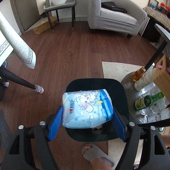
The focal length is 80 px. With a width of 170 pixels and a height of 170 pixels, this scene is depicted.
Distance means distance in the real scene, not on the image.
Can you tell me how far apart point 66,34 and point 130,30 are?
33.83 inches

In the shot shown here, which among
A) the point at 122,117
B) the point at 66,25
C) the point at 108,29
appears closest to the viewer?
the point at 122,117

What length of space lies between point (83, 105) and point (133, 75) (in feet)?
1.558

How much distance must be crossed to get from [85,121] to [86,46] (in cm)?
83.7

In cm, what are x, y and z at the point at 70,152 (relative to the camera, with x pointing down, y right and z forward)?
(44.9, -10.4, 39.2)

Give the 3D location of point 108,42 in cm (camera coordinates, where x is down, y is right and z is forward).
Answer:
(-51.3, 27.8, 83.7)

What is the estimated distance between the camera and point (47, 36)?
0.918 meters

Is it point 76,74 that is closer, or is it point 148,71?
point 148,71

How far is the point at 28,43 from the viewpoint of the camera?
35.33 inches

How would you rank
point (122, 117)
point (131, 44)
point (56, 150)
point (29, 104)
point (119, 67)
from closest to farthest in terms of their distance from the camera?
point (122, 117)
point (56, 150)
point (29, 104)
point (119, 67)
point (131, 44)

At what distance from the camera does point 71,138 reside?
17.17 inches

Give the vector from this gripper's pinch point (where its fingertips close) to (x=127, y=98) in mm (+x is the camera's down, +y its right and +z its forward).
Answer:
(40, 246, 286)

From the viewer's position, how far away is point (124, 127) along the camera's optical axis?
0.213 ft

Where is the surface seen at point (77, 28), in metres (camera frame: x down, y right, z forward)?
(-0.855, -0.114, 0.993)

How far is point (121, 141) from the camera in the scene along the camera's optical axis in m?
0.413

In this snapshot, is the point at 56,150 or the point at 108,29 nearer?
the point at 56,150

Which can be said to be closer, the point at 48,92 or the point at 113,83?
the point at 113,83

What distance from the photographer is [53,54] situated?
0.742 metres

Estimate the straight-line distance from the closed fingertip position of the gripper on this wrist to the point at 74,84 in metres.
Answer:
0.182

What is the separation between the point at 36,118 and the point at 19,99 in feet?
0.843

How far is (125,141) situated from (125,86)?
17.59 inches

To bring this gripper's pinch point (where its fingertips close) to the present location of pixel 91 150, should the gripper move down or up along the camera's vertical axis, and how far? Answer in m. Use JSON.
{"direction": "down", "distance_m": 0.351}

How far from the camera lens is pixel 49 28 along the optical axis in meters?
1.050

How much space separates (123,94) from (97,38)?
32.66 inches

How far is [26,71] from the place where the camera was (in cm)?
65.9

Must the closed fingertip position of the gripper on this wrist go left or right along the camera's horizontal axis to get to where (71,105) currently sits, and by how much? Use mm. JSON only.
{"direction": "left", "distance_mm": 22}

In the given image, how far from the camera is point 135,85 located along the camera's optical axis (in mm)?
432
